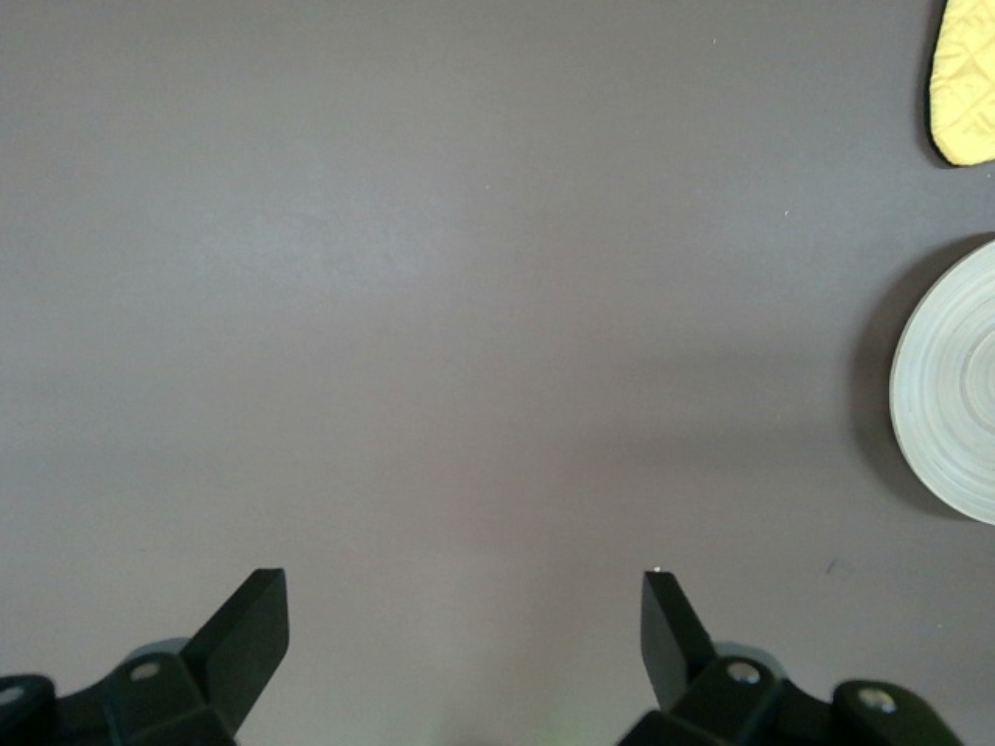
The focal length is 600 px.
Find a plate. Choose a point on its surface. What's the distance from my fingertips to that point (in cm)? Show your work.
Where the fingertips would meet: at (464, 607), depth ≈ 16.4 cm
Plate: at (944, 358), depth ≈ 58.7 cm
Ahead = object depth − fingertip depth = 58.7 − 16.4 = 42.3 cm
Right of the fingertips ≈ 44.5 cm
Down from the fingertips ≈ -8.3 cm
Distance = √(ahead² + right² + down²) = √(42.3² + 44.5² + (-8.3)²) = 62.0 cm
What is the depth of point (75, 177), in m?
0.615
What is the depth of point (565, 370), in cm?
62.3
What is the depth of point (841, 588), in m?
0.647
